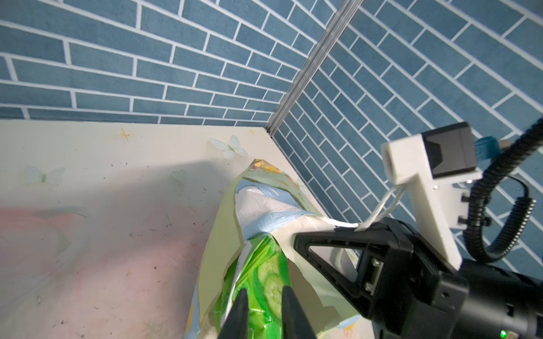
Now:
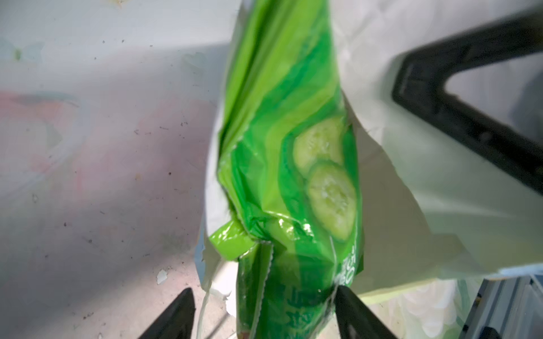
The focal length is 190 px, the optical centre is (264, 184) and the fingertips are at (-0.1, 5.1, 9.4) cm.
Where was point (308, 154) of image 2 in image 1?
[264, 272]
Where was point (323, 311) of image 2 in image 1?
out of view
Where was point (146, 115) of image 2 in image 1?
[140, 220]
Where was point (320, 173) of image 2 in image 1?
[269, 281]
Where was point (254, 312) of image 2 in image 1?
out of view
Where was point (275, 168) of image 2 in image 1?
[251, 285]
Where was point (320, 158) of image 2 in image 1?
[269, 273]
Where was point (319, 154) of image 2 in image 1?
[268, 271]
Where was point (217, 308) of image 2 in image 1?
out of view
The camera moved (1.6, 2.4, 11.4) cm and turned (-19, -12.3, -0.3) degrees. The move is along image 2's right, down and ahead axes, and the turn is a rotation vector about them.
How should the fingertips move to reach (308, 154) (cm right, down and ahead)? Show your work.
Match in image 1: (264, 272)
Lens distortion: small, but non-square pixels can throw off triangulation
Depth by eye ≈ 8.3 cm
Right of the camera = (x - centre x) · depth / focal length = (308 - 264) · 8.3 / 190 = 1.9 cm
Down from the camera = (y - centre y) · depth / focal length = (154 - 184) · 8.3 / 190 = -1.3 cm
Offset = (right, down, depth) - fingertips = (1.9, -1.3, 8.3) - (-0.1, 5.1, 9.4) = (2.0, -6.4, -1.1) cm
Would the fingertips close on that exact spot? no
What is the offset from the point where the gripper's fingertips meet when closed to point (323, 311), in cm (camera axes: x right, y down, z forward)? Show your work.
Match in image 1: out of view, so can't triangulate
Depth by eye ≈ 8.9 cm
Right of the camera ≈ 2.8 cm
Down from the camera ≈ 5.5 cm
Offset = (right, down, depth) - fingertips = (2.8, 5.5, 8.9) - (-0.1, 5.1, 9.4) = (2.9, 0.4, -0.5) cm
Would the fingertips close on that exact spot? maybe
